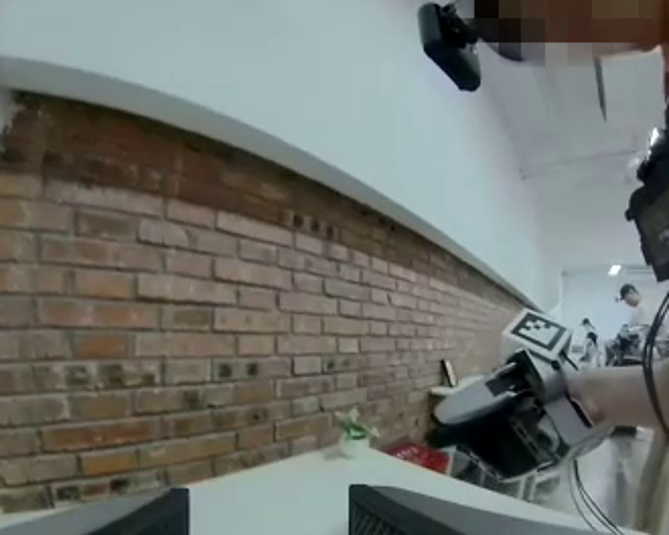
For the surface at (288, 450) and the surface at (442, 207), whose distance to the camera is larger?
the surface at (442, 207)
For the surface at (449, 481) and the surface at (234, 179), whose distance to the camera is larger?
the surface at (234, 179)
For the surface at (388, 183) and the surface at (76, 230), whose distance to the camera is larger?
the surface at (388, 183)
